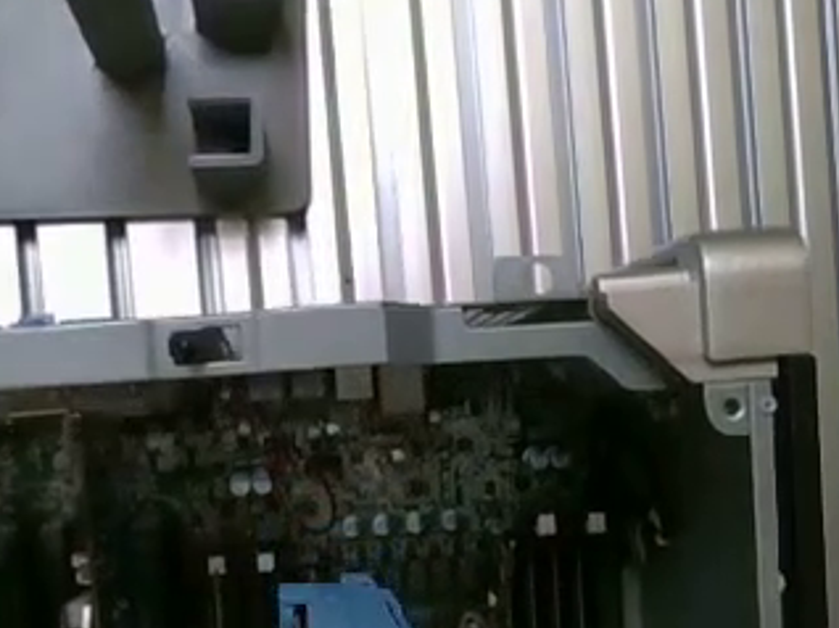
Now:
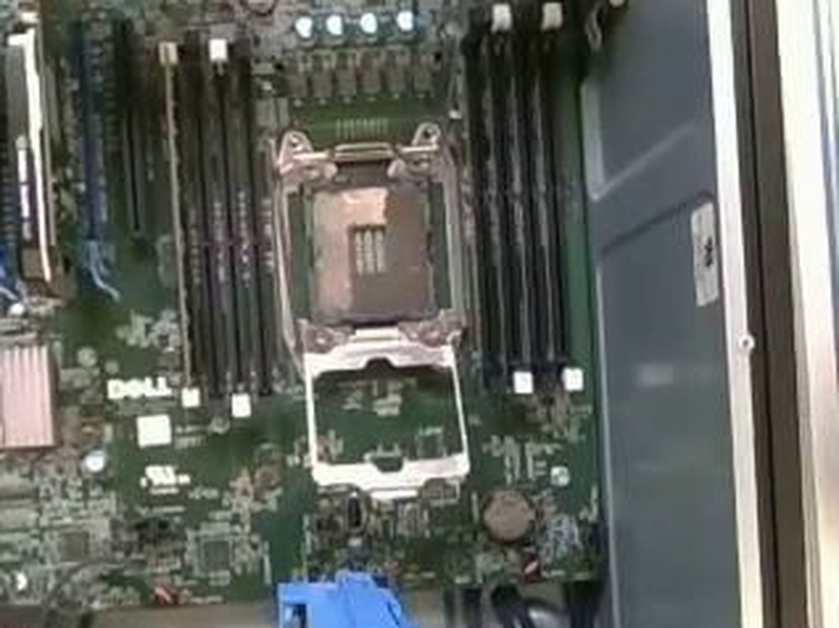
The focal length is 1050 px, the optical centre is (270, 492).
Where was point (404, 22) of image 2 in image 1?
[448, 519]
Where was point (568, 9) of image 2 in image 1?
[612, 515]
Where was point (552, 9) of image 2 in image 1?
[597, 517]
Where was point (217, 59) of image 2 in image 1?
[264, 571]
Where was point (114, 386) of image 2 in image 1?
out of view
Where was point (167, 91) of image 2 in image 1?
[216, 604]
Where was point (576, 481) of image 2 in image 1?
out of view
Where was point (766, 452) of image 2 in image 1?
out of view
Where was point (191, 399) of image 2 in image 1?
out of view
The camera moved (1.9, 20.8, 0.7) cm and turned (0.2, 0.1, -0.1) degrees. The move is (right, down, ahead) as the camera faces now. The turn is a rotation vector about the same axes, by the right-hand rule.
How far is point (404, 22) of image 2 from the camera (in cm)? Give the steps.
In image 1: (448, 519)
Lens distortion: small
Corrected for the turn = (448, 519) rotated by (-0.2, -0.1, 0.1) degrees = (446, 523)
Shift in y = 523 − 22 = 501 px
Pixels from centre = 523 − 492 = 31 px
Depth = (focal length × move down − pixels from centre × move ahead) / shift = (1050 × 20.8 − 31 × 0.7) / 501 = (21840 − 21.7) / 501 = 21818.3 / 501 = 43.5 cm
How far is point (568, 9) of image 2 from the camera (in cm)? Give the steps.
In image 1: (612, 515)
Lens distortion: small
Corrected for the turn = (612, 515) rotated by (-0.2, -0.1, 0.1) degrees = (610, 519)
Shift in y = 519 − 9 = 510 px
Pixels from centre = 519 − 492 = 27 px
Depth = (focal length × move down − pixels from centre × move ahead) / shift = (1050 × 20.8 − 27 × 0.7) / 510 = (21840 − 18.9) / 510 = 21821.1 / 510 = 42.8 cm
